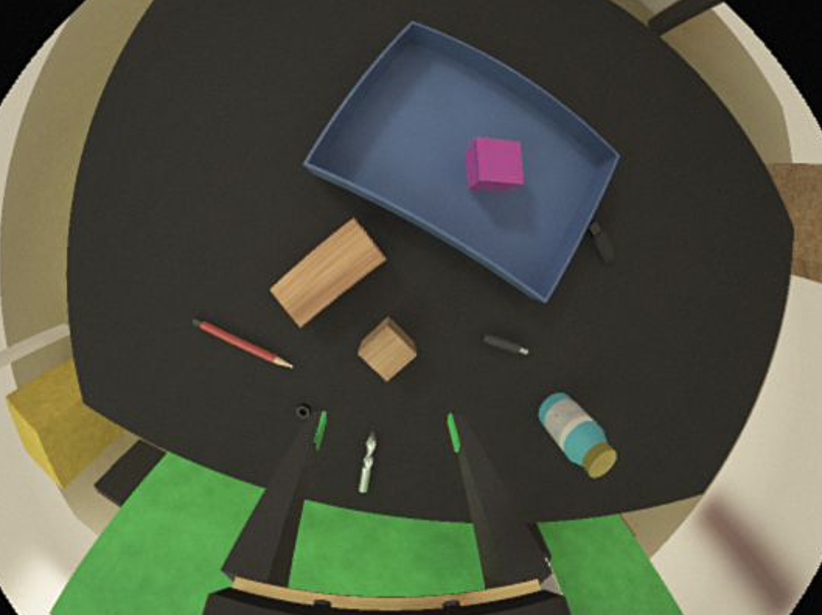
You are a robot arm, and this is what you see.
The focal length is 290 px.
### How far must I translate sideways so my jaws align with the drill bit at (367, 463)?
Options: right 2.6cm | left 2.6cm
left 2.6cm

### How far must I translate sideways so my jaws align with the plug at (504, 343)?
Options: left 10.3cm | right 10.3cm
right 10.3cm

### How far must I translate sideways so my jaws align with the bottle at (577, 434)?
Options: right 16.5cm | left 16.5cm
right 16.5cm

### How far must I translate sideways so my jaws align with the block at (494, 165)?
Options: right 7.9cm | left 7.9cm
right 7.9cm

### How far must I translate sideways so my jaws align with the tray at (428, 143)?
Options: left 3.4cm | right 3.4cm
right 3.4cm

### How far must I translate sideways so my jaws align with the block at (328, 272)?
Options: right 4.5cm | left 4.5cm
left 4.5cm

